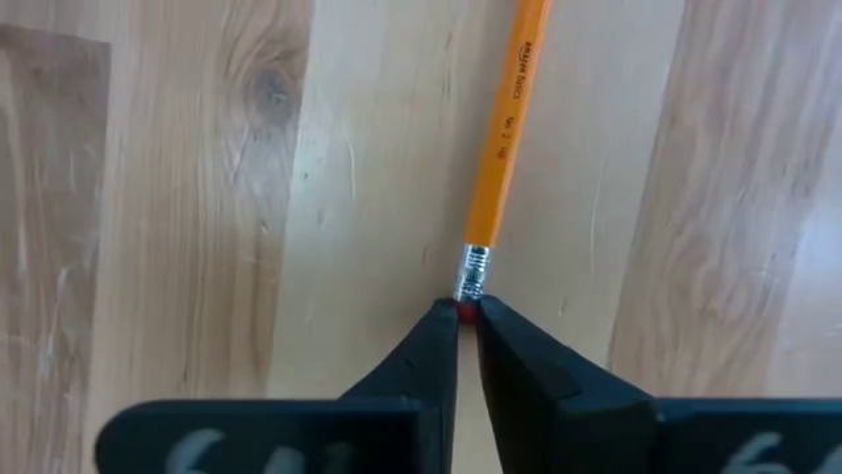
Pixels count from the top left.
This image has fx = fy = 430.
Seen from the gripper's frame, the fingertips reach the orange pencil at pixel [519, 57] by moving 0.01 metres right, 0.06 metres up and 0.00 metres forward.
